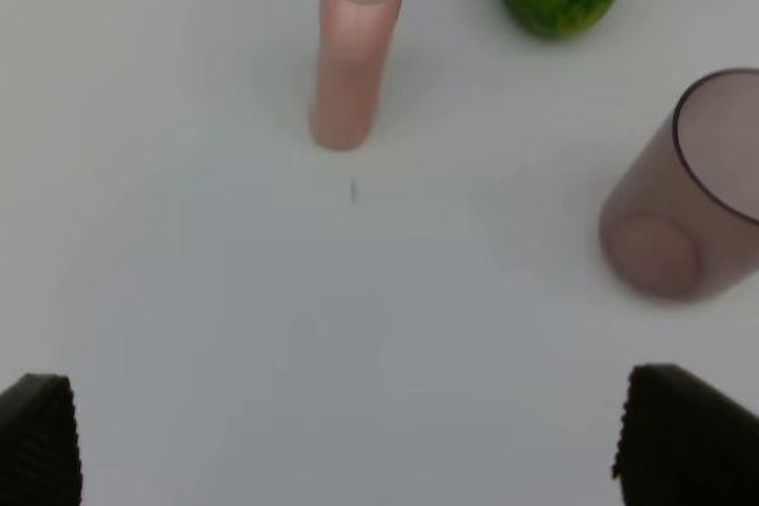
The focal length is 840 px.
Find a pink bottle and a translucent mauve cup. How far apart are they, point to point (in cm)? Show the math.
Pink bottle: at (361, 4), depth: about 31.6 cm
Translucent mauve cup: at (680, 216), depth: about 30.5 cm
Gap across the image: about 13.9 cm
Depth gap = 31.6 - 30.5 = 1.1 cm
Distance = sqrt(gap across the image^2 + depth gap^2) = sqrt(13.9^2 + 1.1^2) = 13.9 cm
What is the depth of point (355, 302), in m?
0.366
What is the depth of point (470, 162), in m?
0.400
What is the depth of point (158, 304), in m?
0.359
